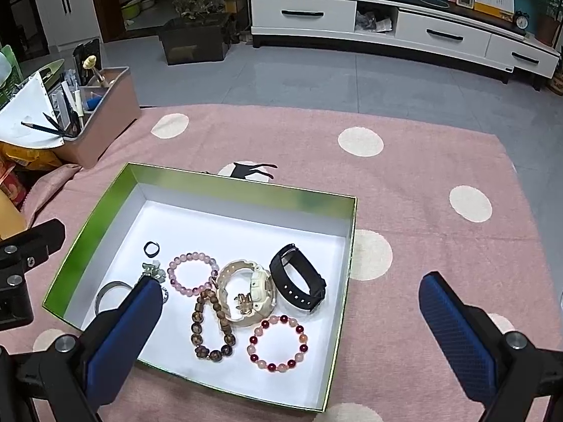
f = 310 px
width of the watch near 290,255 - 2.5 inches
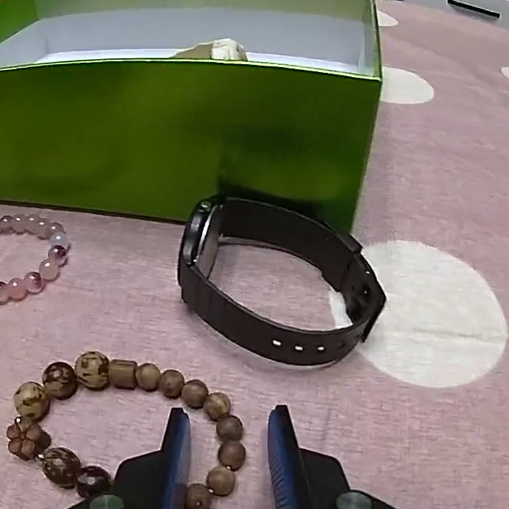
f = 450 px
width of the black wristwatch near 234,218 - 2.6 inches
